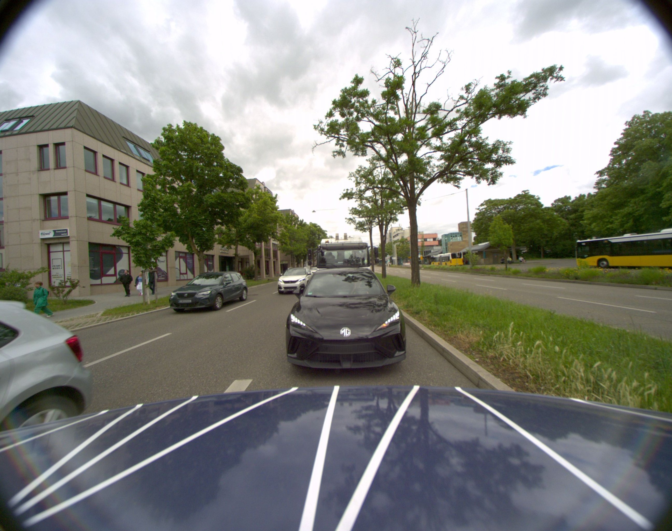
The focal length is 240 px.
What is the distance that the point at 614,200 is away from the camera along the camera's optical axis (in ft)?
78.4

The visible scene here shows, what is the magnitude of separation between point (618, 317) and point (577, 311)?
2.91 feet

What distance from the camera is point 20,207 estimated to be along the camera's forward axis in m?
15.8

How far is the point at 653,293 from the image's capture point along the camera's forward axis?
417 inches

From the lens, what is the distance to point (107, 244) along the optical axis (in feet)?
56.7

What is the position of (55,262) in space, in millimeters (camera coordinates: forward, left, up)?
(15981, 19104, 388)

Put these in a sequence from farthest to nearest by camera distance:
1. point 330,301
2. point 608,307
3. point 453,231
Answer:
point 453,231
point 608,307
point 330,301

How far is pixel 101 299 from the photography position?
14.9m

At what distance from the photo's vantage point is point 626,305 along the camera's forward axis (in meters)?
8.07

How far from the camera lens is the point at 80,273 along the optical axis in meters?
15.4

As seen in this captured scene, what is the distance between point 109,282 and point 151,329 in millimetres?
15488

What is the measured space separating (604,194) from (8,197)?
50.2 m

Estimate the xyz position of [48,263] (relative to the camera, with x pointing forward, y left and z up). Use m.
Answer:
(15.85, 19.41, 0.30)

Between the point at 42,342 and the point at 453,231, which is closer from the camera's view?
the point at 42,342

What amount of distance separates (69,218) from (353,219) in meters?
20.0

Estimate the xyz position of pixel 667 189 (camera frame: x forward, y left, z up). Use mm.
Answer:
(18656, -26105, 6229)

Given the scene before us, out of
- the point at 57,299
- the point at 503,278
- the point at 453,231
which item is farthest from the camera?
the point at 453,231

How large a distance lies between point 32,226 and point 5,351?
2273 cm

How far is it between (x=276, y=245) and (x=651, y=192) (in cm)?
4573

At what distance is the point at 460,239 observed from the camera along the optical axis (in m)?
65.3

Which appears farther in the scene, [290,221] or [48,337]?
[290,221]

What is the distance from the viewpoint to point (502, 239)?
22.9 meters
